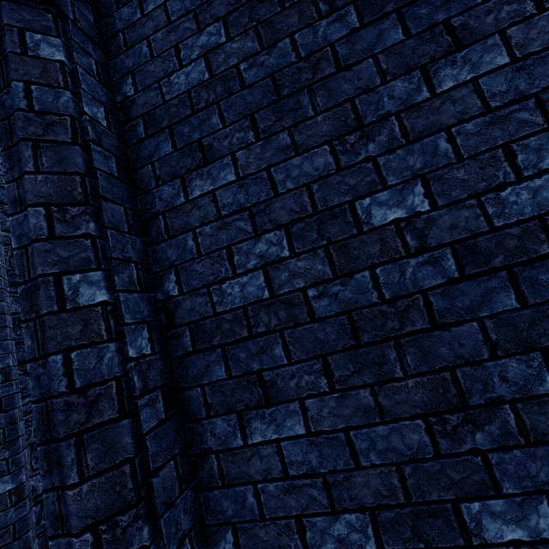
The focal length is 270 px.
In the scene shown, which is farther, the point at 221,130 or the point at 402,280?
the point at 221,130

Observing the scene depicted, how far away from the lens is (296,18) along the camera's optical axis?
1675 mm

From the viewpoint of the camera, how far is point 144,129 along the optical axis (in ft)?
6.30

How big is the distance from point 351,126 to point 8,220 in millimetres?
7743

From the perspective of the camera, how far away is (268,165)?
1.64m

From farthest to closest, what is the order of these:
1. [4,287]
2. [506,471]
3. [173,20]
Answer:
[4,287], [173,20], [506,471]

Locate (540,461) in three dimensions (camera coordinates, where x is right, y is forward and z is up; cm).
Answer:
(114, 118, -80)

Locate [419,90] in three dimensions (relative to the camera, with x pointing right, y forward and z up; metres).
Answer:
(0.76, 1.44, 0.97)

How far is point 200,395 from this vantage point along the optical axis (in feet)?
5.35

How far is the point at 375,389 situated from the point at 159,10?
2.88 m

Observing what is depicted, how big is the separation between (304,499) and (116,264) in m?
1.61

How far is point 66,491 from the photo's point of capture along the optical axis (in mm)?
1168

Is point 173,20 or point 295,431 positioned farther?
point 173,20

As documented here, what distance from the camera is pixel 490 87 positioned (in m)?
1.35

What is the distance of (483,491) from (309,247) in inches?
54.1

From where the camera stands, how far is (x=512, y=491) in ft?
3.92

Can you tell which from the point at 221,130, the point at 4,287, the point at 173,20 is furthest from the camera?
the point at 4,287

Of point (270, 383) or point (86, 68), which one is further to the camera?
point (86, 68)

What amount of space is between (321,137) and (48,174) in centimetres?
149

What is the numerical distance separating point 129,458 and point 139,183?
1628 millimetres

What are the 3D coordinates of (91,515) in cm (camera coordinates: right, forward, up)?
(-78, 117, -103)

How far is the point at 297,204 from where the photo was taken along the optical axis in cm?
157

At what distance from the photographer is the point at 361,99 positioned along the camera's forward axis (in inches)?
59.9
